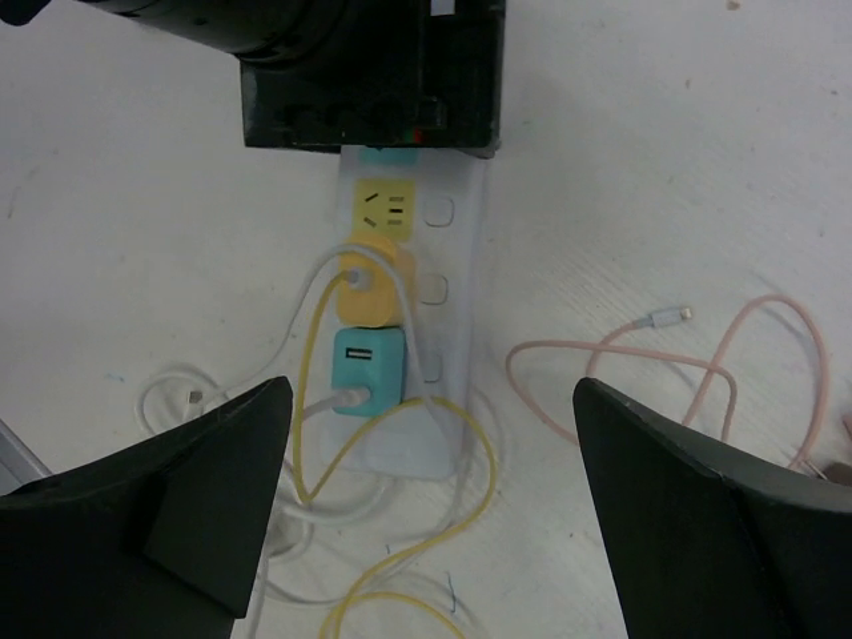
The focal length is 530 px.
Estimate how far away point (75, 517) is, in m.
0.06
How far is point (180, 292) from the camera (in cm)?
33.8
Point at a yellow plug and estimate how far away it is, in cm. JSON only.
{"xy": [370, 306], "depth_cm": 24.2}
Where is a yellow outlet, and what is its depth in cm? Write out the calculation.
Pixel: (382, 209)
Edges: (353, 208), (413, 211)
Size in the image = √((413 − 353)² + (211 − 208)²) = 60 px
Real size ≈ 3.3 cm
Distance = focal length × real size / size in the image = 530 × 3.3 / 60 = 29.1 cm
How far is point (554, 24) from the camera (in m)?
0.30
